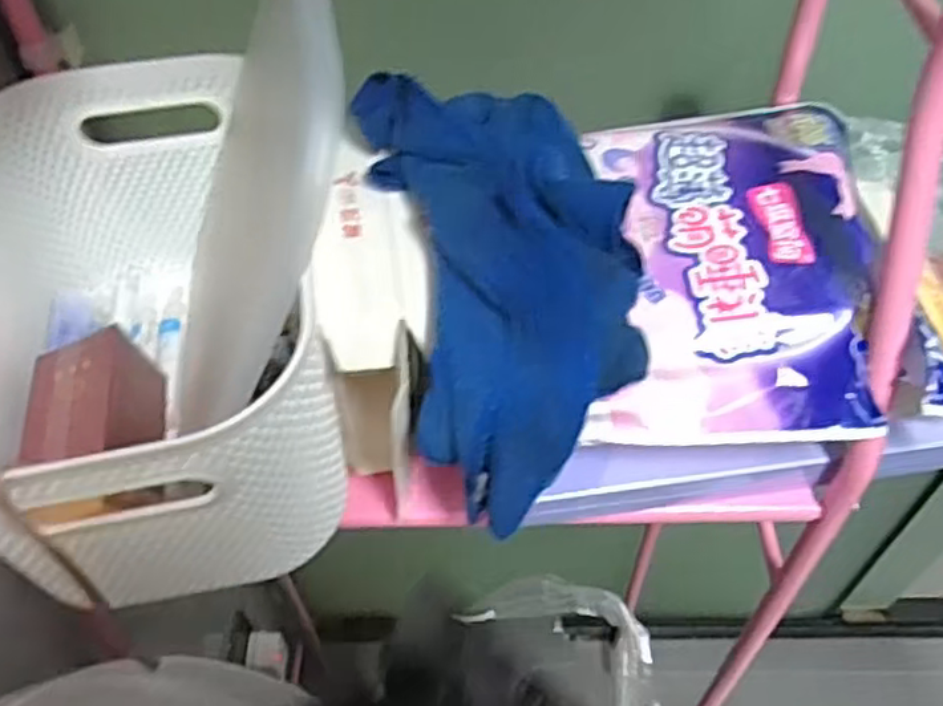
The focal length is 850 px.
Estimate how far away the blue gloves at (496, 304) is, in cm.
42.2
